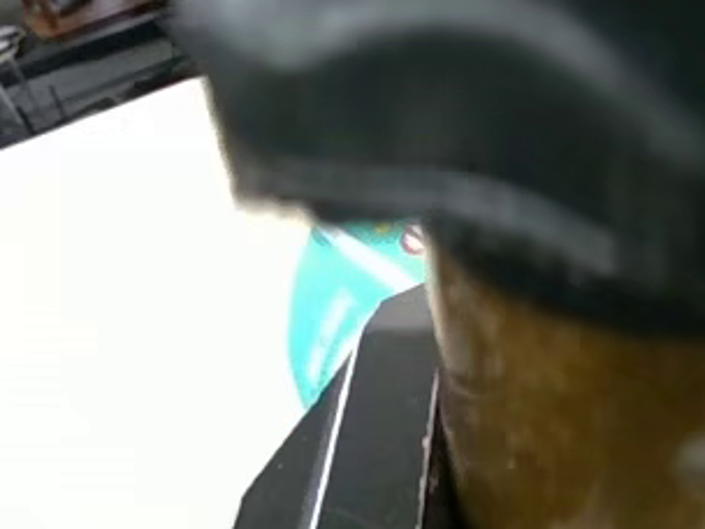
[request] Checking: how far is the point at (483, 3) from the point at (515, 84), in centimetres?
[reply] 0.5 centimetres
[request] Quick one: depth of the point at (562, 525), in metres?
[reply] 0.056 metres
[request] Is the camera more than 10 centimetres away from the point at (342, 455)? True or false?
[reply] false
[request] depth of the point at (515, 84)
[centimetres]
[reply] 4.7 centimetres
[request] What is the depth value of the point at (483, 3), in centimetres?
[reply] 4.7 centimetres
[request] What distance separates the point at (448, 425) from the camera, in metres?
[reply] 0.060 metres
